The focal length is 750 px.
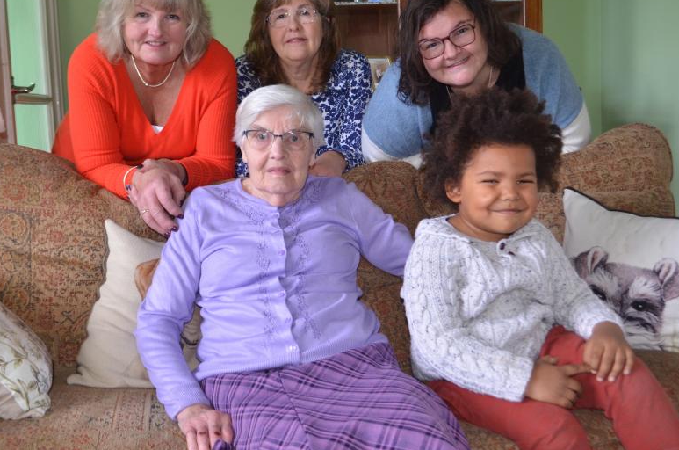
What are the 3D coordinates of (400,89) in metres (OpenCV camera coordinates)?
(0.17, -0.38, 2.08)

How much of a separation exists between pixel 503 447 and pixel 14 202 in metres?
1.22

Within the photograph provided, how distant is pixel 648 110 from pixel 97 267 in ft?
9.75

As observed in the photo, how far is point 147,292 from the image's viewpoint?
157cm

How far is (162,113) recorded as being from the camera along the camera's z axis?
2.05 meters

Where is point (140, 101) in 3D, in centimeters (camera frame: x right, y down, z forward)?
(-54, -33, 202)

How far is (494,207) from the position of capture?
145 centimetres

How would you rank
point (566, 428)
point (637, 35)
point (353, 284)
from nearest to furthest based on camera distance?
point (566, 428) < point (353, 284) < point (637, 35)

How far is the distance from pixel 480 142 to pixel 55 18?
2.93m

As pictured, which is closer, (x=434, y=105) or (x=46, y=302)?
(x=46, y=302)

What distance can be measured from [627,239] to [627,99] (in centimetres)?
246

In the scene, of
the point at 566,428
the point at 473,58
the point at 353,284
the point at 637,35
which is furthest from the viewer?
the point at 637,35

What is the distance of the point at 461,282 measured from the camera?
1446 mm

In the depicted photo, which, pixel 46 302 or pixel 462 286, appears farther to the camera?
pixel 46 302

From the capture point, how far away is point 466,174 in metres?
1.48

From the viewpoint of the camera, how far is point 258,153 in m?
1.50

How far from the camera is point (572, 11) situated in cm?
420

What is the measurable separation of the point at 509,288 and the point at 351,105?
106cm

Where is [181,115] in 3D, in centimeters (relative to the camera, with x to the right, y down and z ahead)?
(-42, -29, 201)

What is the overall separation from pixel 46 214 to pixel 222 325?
58cm

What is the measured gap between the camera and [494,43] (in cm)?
200

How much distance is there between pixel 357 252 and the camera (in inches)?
63.8

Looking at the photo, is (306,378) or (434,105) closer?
(306,378)
